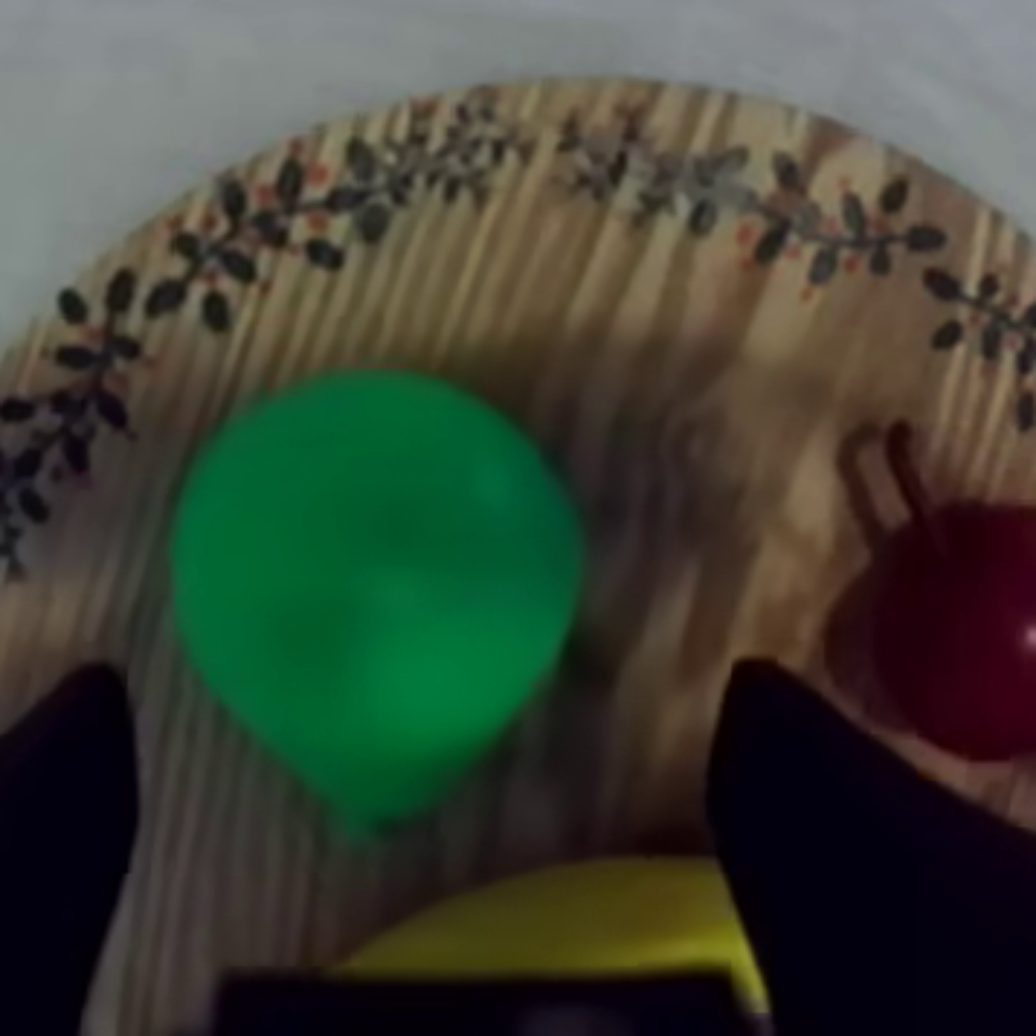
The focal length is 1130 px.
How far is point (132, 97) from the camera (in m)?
0.229
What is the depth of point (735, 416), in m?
0.224
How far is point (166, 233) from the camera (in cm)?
21.8
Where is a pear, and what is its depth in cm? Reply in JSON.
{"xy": [375, 584], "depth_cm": 17.1}
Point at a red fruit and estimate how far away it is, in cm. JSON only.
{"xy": [985, 628], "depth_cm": 18.5}
